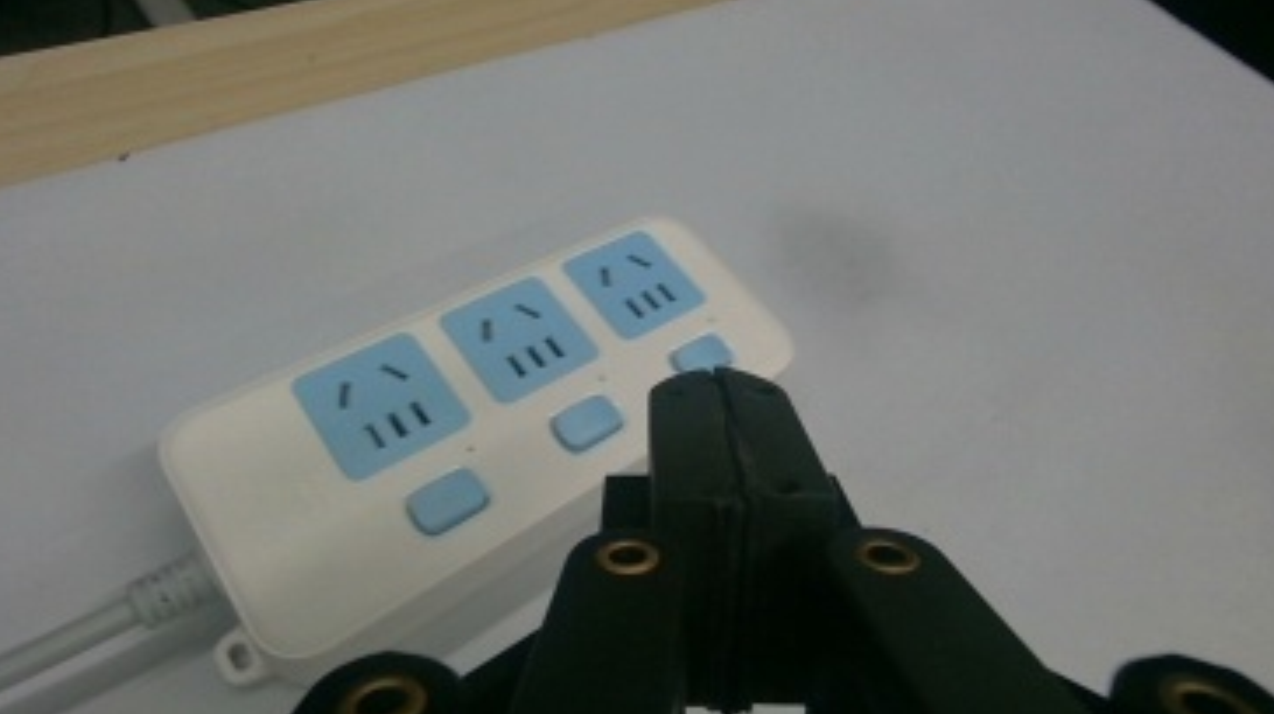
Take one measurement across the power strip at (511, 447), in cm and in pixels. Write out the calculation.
True size ≈ 16.5 cm
Edges: (218, 575), (783, 330)
Apparent size = √((783 - 218)² + (575 - 330)²) = 616 px
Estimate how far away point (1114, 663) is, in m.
0.23
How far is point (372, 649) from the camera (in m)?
0.17
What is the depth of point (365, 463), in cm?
18.5
